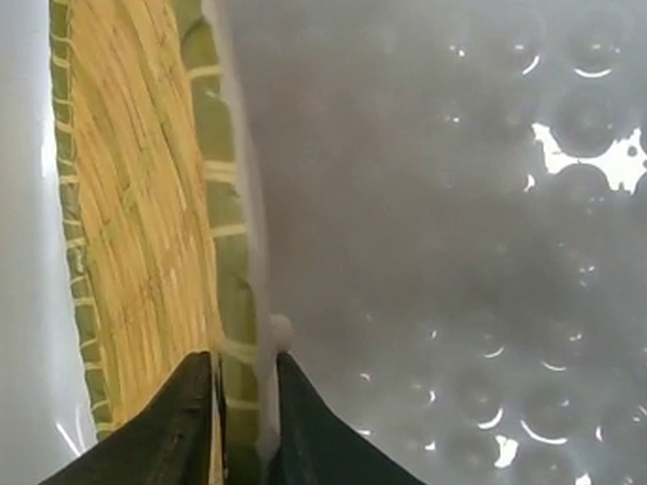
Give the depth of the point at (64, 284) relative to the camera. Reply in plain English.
The point at (64, 284) lies at roughly 0.252 metres from the camera.
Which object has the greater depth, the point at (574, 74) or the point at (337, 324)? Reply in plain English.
Comparing the point at (337, 324) and the point at (574, 74), the more distant object is the point at (337, 324).
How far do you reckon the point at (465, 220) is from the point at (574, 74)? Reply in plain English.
The segment joining the point at (465, 220) and the point at (574, 74) has a length of 0.043 metres.
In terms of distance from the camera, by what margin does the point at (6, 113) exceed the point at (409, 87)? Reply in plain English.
The extra depth of the point at (6, 113) over the point at (409, 87) is 0.039 metres.
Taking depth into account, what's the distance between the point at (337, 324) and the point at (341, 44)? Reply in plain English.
Measured in 3D, the distance from the point at (337, 324) to the point at (341, 44) is 0.078 metres.
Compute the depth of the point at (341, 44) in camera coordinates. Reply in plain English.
The estimated depth of the point at (341, 44) from the camera is 0.205 metres.
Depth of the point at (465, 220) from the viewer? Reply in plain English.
The point at (465, 220) has a depth from the camera of 0.197 metres.
